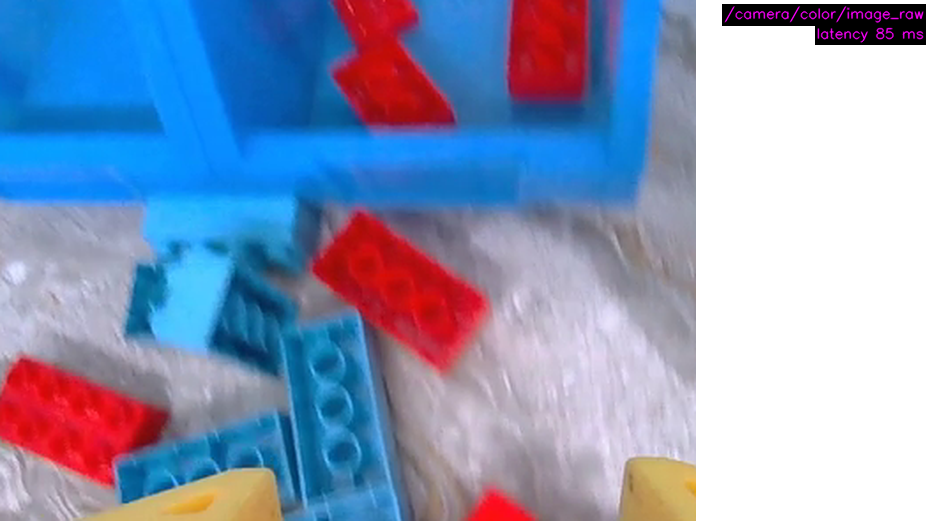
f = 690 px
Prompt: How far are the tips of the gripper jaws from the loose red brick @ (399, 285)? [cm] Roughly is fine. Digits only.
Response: 17

